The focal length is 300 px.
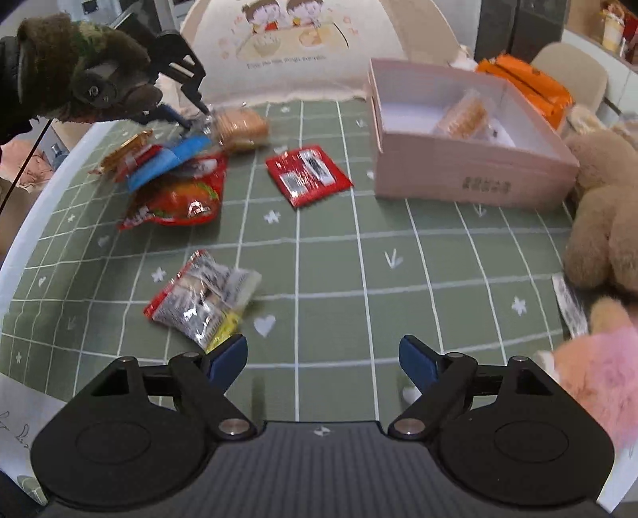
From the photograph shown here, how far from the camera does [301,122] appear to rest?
33.6 centimetres

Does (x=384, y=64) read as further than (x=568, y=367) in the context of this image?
Yes

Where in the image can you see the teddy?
(598, 223)

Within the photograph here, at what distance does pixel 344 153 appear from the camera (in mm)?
297

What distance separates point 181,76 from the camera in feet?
0.90

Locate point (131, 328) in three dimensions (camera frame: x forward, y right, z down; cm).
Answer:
(21.0, -15.9, 4.8)

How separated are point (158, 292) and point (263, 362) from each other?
115 mm

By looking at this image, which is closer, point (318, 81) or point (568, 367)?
point (568, 367)

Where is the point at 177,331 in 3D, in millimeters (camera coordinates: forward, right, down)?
(207, -111, 47)

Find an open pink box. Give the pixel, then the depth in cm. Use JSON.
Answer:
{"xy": [471, 171], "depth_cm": 22.0}

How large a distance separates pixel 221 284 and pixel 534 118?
37.2cm

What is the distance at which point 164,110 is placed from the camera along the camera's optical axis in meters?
0.30

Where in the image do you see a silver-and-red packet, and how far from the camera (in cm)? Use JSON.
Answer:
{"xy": [199, 299], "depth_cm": 20.0}

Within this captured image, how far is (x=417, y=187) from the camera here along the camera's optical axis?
0.24m

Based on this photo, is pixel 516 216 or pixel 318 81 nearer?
pixel 516 216

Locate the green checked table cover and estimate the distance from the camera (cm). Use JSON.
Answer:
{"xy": [339, 271], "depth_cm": 22.4}

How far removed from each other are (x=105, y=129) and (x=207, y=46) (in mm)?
284

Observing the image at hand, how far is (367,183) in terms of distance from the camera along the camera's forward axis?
0.27 metres

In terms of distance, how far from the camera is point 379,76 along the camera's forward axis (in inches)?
12.32

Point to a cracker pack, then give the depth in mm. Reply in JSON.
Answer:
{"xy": [463, 116], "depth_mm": 263}

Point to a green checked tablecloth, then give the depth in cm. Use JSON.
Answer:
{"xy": [339, 239], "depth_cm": 24.0}

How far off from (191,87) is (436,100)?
0.32 metres

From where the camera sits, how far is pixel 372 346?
0.19 metres
